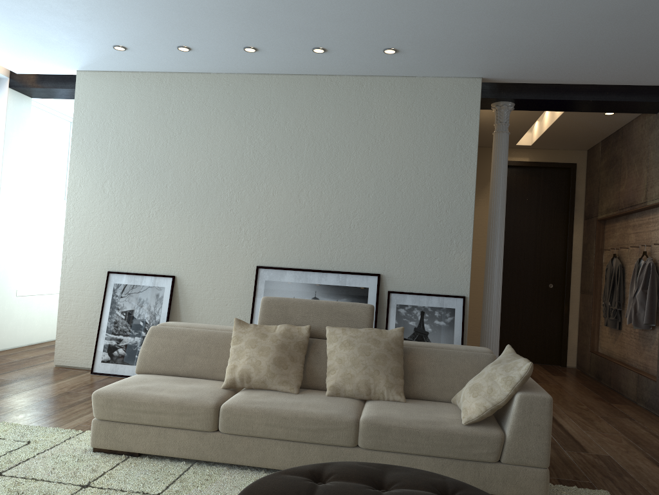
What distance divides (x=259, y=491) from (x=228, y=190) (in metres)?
3.82

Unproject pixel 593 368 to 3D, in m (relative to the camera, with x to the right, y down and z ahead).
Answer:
(3.28, 1.50, 7.08)

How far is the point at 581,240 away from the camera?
25.8 feet

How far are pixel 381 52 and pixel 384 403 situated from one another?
293 cm

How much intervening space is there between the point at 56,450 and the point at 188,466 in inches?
31.7

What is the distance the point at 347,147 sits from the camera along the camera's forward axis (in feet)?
17.7

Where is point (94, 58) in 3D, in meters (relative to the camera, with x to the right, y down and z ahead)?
(-2.24, -1.79, 5.43)

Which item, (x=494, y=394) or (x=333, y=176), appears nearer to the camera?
(x=494, y=394)

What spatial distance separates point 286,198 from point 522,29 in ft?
8.19

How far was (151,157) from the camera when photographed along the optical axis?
18.6ft

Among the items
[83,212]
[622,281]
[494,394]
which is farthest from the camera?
[622,281]

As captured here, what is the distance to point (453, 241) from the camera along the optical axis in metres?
5.23

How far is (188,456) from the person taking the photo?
10.6 feet

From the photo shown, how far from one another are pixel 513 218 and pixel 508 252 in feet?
1.57

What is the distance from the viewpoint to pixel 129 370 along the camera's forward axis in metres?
5.42

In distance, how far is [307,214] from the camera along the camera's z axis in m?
5.42

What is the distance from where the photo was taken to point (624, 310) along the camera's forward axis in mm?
6472

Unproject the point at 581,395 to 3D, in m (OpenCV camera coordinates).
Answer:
(2.64, 1.55, 5.97)

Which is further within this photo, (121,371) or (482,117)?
(482,117)

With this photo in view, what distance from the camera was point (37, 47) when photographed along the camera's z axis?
521 cm

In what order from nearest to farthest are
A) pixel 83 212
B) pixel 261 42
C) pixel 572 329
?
pixel 261 42, pixel 83 212, pixel 572 329

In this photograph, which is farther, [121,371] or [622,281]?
[622,281]

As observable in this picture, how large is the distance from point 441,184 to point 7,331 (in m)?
5.06
